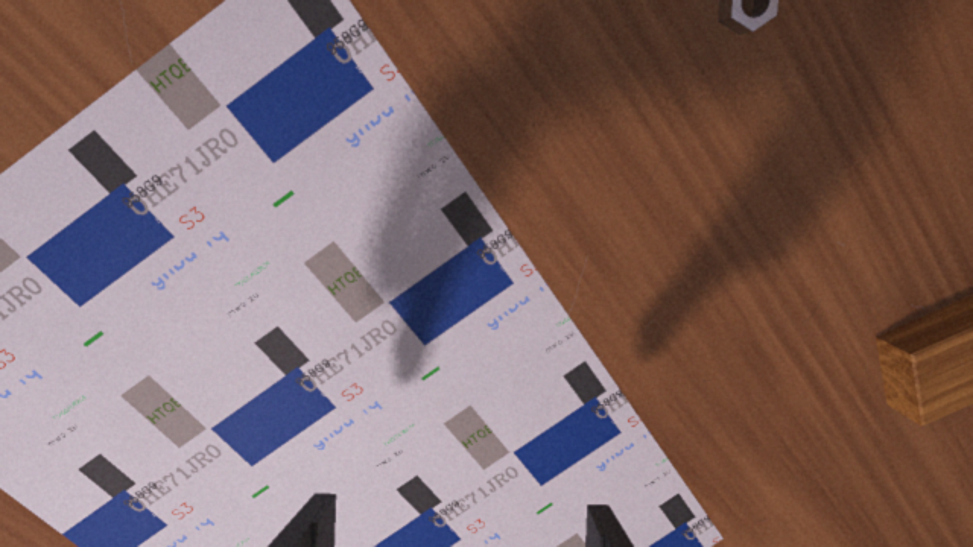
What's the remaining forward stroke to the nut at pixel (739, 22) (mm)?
18 millimeters or so.
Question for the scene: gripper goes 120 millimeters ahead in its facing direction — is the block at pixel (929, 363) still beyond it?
no
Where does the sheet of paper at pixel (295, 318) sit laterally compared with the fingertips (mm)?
62 millimeters left, roughly.
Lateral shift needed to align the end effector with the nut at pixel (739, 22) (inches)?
3.6 inches right to line up with the nut at pixel (739, 22).
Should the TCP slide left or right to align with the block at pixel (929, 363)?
right
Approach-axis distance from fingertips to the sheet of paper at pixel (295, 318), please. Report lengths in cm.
3.3 centimeters ahead.
